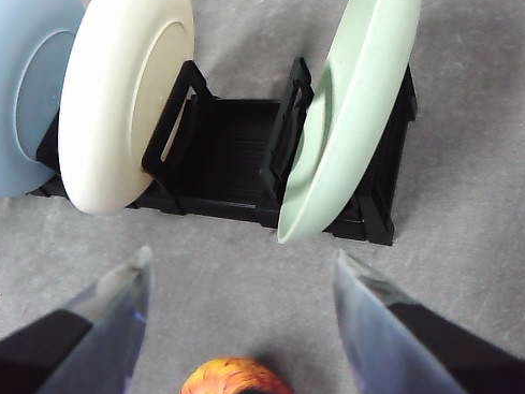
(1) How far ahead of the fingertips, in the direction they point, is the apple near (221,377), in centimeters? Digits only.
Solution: 9.6
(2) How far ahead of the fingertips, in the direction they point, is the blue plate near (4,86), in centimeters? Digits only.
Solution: 25.9
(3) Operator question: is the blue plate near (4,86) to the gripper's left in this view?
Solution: Yes.
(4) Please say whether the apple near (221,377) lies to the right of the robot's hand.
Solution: No.
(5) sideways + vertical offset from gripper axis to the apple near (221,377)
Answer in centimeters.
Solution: 1.2 to the left; 13.3 down
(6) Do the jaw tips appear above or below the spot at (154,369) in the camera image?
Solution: Above.
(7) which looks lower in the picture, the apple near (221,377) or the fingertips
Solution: The apple near (221,377).
